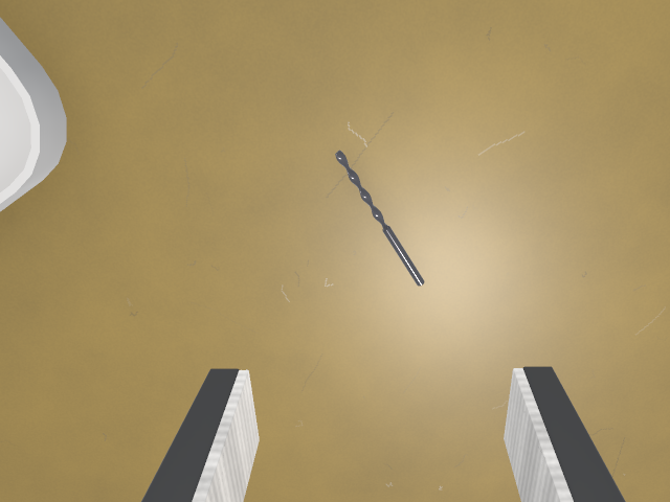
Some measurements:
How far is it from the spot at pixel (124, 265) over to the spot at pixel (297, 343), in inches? Approx. 2.6 inches
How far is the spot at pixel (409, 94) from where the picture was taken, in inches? Approx. 6.5 inches
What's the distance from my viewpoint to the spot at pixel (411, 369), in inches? Approx. 8.0 inches
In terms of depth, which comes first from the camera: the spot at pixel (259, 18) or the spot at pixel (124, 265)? The spot at pixel (259, 18)
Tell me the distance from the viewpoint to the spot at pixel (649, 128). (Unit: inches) Approx. 6.5 inches
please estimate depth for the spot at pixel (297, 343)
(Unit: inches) Approx. 7.9 inches
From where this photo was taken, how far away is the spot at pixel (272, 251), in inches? Approx. 7.3 inches
